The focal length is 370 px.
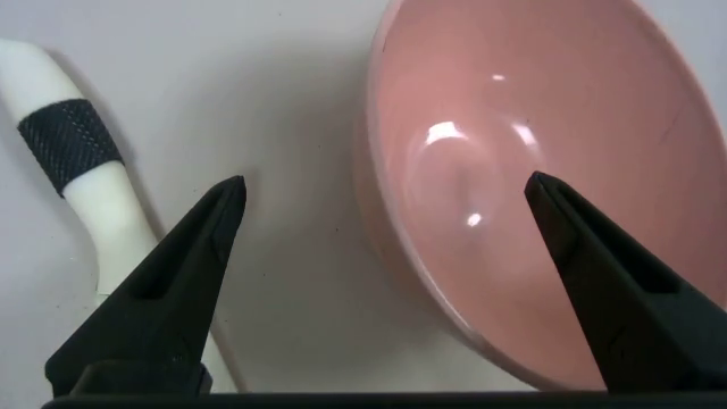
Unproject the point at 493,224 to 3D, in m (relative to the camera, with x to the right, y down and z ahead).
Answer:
(0.061, 0.008, 0.177)

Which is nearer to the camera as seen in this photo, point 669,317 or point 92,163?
point 669,317

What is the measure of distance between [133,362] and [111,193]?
0.095 meters

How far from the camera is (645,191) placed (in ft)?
0.487

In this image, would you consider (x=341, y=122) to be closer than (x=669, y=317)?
No

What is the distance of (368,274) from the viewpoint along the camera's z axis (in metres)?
0.174

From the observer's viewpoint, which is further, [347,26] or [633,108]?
[347,26]

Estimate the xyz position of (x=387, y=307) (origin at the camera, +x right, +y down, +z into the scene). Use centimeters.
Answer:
(1.1, 4.6, 17.3)

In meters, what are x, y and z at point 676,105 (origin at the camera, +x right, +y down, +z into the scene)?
(0.118, -0.039, 0.140)

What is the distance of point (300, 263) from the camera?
16.6cm

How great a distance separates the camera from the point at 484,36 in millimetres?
156

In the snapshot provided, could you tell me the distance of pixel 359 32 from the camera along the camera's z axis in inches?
8.13

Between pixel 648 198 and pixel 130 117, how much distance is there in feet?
0.716

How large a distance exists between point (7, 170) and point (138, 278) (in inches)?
4.01

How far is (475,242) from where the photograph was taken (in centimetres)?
17.6

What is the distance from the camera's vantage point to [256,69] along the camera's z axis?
18.3cm

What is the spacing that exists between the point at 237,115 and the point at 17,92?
79mm

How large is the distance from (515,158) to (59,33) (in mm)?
213

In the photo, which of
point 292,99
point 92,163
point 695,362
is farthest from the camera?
point 292,99

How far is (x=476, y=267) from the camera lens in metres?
0.171

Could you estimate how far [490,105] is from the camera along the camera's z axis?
17.6 centimetres

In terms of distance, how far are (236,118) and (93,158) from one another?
2.43 inches

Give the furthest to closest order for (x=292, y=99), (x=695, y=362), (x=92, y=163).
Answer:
(x=292, y=99), (x=92, y=163), (x=695, y=362)
